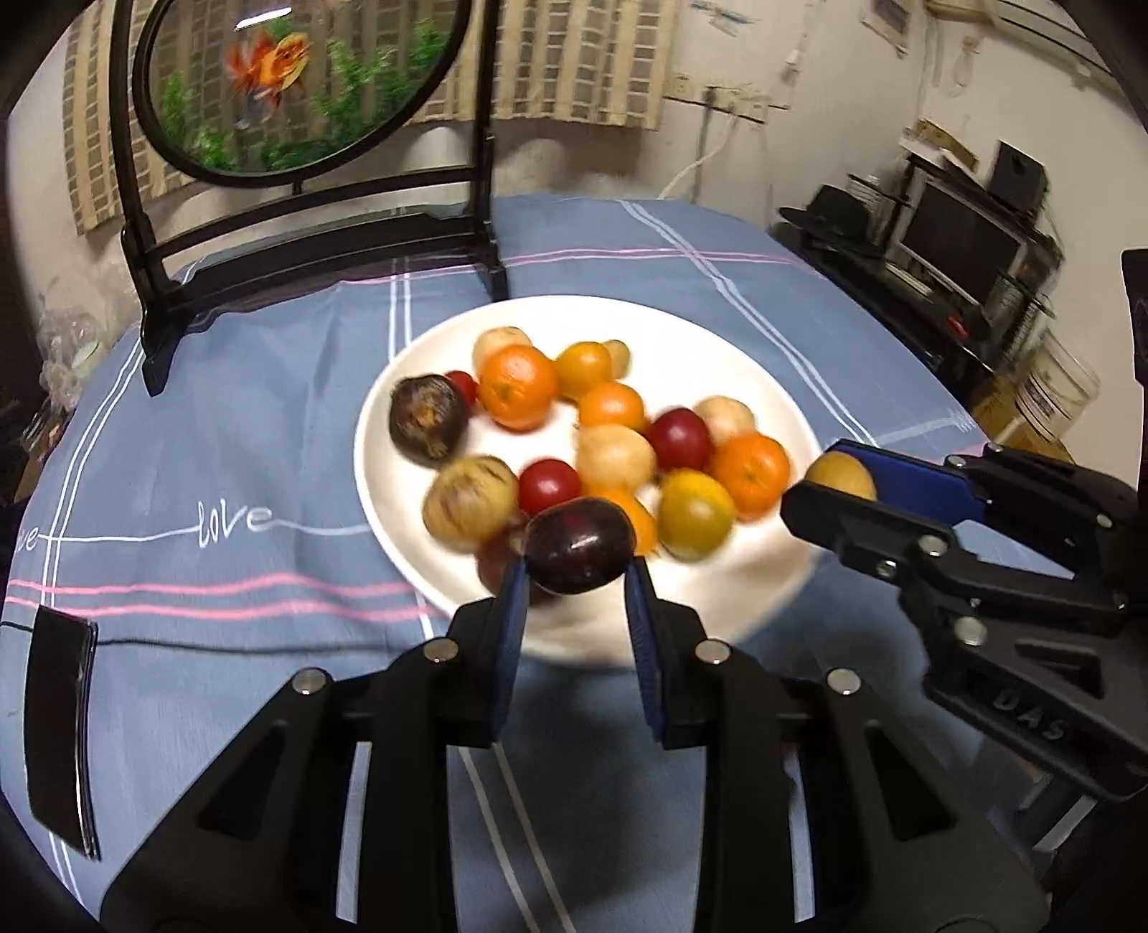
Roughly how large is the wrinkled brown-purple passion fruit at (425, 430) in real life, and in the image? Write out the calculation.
True size ≈ 4.7 cm
Edges: (421, 465), (434, 374)
Size in pixels = sqrt((434 - 421)^2 + (465 - 374)^2) = 92 px
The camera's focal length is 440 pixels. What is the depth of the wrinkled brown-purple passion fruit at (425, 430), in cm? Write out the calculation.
Depth = focal length * true size / size in pixels = 440 * 4.7 / 92 = 22.5 cm
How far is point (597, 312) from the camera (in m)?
0.31
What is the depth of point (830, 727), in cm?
5.5
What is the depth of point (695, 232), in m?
0.49
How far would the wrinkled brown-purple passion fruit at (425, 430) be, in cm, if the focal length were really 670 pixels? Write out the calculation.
Depth = focal length * true size / size in pixels = 670 * 4.7 / 92 = 34.2 cm
